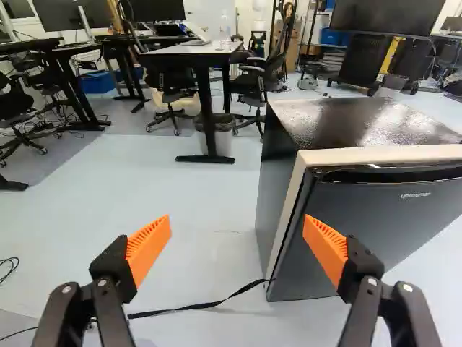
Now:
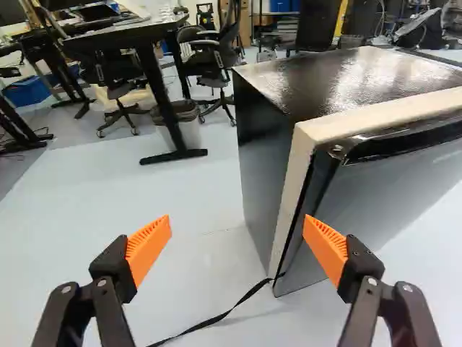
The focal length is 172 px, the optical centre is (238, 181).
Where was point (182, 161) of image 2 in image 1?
[211, 165]
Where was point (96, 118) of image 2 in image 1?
[148, 115]
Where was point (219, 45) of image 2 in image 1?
[264, 71]
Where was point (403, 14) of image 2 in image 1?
[457, 61]
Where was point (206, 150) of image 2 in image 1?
[233, 159]
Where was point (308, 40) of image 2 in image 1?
[351, 74]
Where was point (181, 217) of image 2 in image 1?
[200, 212]
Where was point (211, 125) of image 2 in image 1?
[242, 138]
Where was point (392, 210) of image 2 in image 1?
[376, 235]
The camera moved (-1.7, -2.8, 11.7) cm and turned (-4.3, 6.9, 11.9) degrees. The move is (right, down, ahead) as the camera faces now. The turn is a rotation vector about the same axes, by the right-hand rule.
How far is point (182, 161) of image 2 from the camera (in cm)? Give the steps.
In image 1: (211, 165)
Lens distortion: small
With the camera's turn undone = (211, 165) rotated by (4.3, -6.9, -11.9) degrees = (185, 160)
Parallax in x = 185 - 182 = 3 px, too small to triangulate
Estimated depth ~ 136.8 cm
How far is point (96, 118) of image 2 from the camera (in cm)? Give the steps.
In image 1: (148, 115)
Lens distortion: small
With the camera's turn undone = (148, 115) rotated by (4.3, -6.9, -11.9) degrees = (102, 119)
Parallax in x = 102 - 96 = 6 px, too small to triangulate
Estimated depth ~ 197.4 cm
